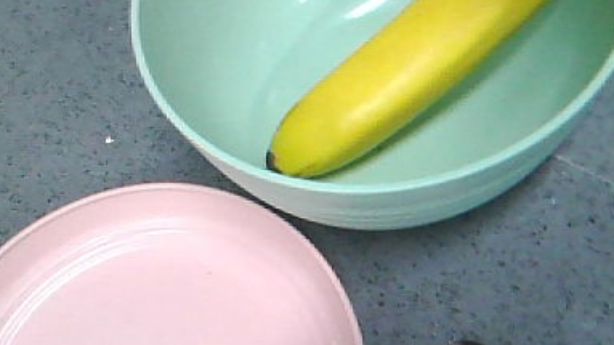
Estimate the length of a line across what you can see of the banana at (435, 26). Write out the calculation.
Actual size ≈ 3.9 cm
Edge pixels: (412, 3), (474, 66)
Size in pixels = √((474 − 412)² + (66 − 3)²) = 88 px
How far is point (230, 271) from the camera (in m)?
0.365
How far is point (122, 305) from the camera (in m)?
0.368
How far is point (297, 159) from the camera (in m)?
0.352
